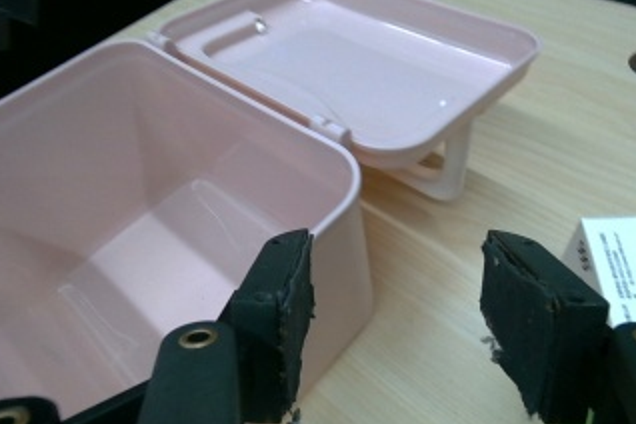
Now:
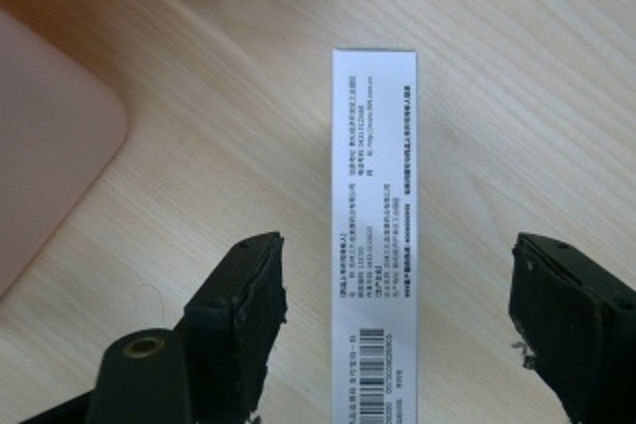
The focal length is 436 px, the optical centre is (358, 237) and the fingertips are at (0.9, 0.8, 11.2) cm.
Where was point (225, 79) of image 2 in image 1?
[442, 274]
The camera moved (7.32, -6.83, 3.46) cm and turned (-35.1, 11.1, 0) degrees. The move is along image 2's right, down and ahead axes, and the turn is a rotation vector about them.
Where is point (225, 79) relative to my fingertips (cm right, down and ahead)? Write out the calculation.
Match in image 1: (442, 274)
Lens distortion: small
Without the rotation = (442, 274) rotated by (35.1, -11.1, 0) degrees = (360, -16)
Shift in x = 360 - 225 = 135 px
Pixels from centre = 360 - 358 = 2 px
Depth = (focal length × move right - pixels from centre × move ahead) / shift = (436 × 7.32 - 2 × 3.46) / 135 = (3191.52 - 6.92) / 135 = 3184.6 / 135 = 23.6 cm
Right of the camera = (x - centre x) × depth / focal length = (225 - 358) × 23.6 / 436 = -7.2 cm
Down from the camera = (y - centre y) × depth / focal length = (79 - 237) × 23.6 / 436 = -8.6 cm
Offset = (right, down, depth) - fingertips = (-7.2, -8.6, 23.6) - (0.9, 0.8, 11.2) = (-8.1, -9.4, 12.4) cm
If I closed now, would that point be between the fingertips? no
